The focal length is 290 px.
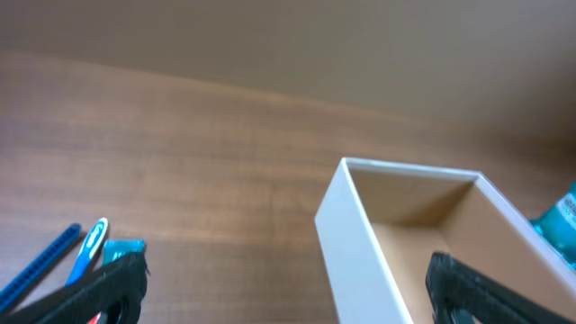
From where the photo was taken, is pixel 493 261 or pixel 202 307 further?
pixel 493 261

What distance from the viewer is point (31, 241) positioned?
0.265 m

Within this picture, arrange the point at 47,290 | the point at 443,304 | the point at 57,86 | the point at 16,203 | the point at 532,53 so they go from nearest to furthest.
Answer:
the point at 443,304 → the point at 47,290 → the point at 16,203 → the point at 57,86 → the point at 532,53

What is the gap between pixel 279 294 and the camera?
11.08 inches

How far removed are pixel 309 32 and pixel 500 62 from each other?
0.419 m

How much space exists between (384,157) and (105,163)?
0.433 m

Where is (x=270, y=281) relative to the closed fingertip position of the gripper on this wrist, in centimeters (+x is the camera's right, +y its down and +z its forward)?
(-1.7, 8.4, 19.5)

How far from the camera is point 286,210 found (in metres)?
0.370

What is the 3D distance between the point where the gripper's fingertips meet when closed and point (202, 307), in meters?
0.200

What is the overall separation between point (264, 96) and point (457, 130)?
0.476 meters

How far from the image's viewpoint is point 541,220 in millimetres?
413

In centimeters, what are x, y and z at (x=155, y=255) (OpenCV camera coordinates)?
(-12.9, 9.0, 28.3)

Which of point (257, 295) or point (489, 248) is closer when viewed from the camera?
point (257, 295)

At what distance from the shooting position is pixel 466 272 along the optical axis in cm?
7.6

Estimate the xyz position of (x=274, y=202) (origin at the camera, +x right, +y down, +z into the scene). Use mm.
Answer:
(-17, 51, 377)

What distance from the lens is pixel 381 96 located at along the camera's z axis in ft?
2.097

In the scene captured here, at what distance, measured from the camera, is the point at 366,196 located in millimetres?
341

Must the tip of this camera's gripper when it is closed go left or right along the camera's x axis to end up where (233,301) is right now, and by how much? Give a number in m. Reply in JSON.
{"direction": "left", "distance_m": 0.049}

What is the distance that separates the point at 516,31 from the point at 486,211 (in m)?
0.453

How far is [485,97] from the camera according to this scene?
26.19 inches

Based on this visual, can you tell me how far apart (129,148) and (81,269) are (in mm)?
183

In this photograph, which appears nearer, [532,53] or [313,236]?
[313,236]

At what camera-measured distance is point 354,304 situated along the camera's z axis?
0.822 ft

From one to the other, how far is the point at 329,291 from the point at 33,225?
0.972 feet

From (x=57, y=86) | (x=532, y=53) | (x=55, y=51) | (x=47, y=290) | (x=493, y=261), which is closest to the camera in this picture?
(x=47, y=290)

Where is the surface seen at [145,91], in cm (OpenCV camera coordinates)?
(-25.3, -12.6, 51.4)

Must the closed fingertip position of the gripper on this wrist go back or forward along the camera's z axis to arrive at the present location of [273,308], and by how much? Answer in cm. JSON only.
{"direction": "forward", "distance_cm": 17.4}
